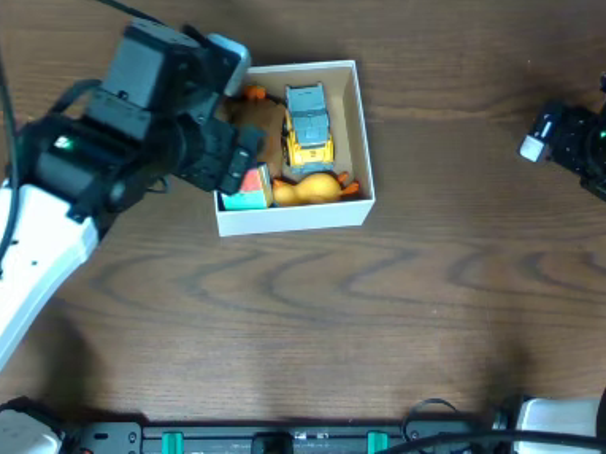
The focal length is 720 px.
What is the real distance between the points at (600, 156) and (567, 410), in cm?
24.2
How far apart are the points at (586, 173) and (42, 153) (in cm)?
54.2
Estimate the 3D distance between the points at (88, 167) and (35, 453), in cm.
30.3
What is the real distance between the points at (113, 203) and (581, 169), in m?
0.495
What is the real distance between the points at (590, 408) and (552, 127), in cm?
30.2
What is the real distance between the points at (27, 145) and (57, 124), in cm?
2.5
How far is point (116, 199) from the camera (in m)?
0.482
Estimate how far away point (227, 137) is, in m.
0.621
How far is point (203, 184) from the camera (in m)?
0.638
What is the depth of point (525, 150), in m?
0.755
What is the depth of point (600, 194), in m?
0.741
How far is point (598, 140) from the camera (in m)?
0.697
